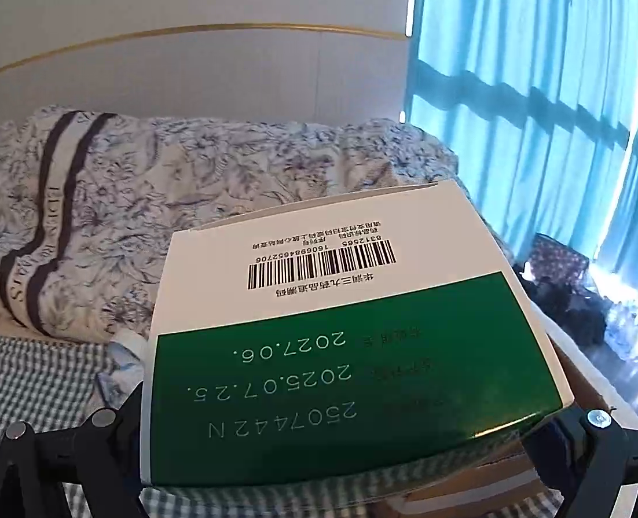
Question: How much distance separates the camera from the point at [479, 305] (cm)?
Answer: Approximately 7.9 cm.

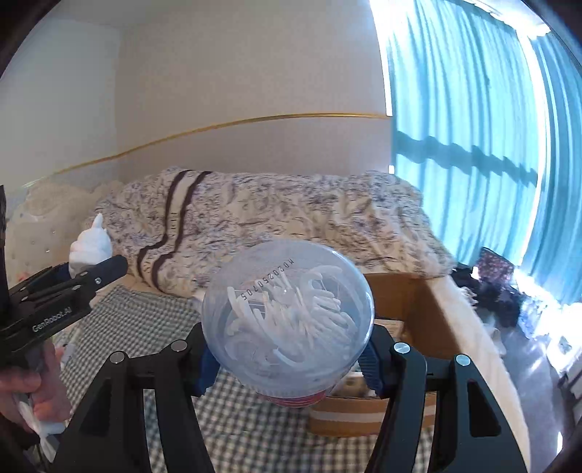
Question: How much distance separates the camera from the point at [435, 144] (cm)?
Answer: Approximately 110.5 cm.

